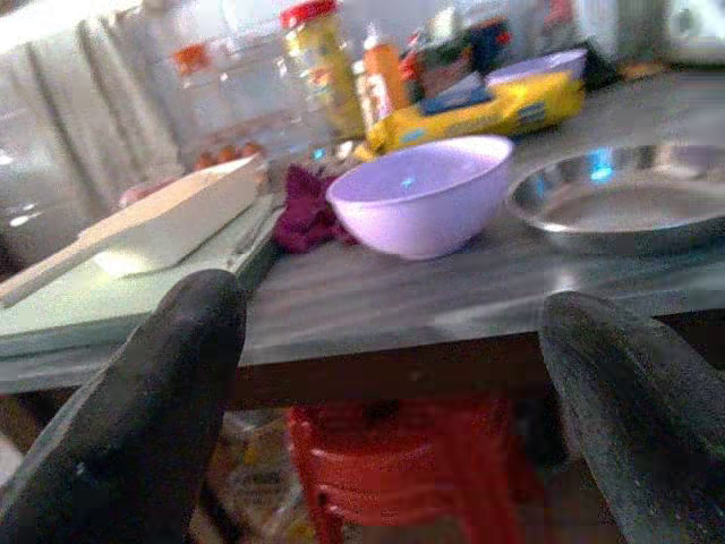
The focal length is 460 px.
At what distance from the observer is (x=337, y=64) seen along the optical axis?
2.453 feet

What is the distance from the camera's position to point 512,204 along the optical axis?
313 millimetres

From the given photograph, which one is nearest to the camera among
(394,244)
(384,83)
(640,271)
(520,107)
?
(640,271)

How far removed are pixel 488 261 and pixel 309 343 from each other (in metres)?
0.129

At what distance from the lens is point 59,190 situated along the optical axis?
1.034m

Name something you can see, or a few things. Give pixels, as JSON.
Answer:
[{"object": "purple bowl", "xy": [421, 193]}]

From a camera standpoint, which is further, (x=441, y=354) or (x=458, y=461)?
(x=458, y=461)

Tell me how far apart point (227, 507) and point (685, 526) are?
1.036m

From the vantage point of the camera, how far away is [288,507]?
0.907 metres

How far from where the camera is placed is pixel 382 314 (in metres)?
0.290

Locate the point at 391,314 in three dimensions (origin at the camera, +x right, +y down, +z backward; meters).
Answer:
(0.016, 0.027, -0.286)

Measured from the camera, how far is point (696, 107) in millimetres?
469

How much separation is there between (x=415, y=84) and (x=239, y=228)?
377mm

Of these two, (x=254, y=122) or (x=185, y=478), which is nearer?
(x=185, y=478)

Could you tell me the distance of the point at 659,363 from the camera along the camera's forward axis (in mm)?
67

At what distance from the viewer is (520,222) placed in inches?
13.06

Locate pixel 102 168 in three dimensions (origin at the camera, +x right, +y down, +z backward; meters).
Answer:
(-0.542, -0.211, -0.940)

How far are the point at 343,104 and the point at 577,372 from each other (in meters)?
0.747
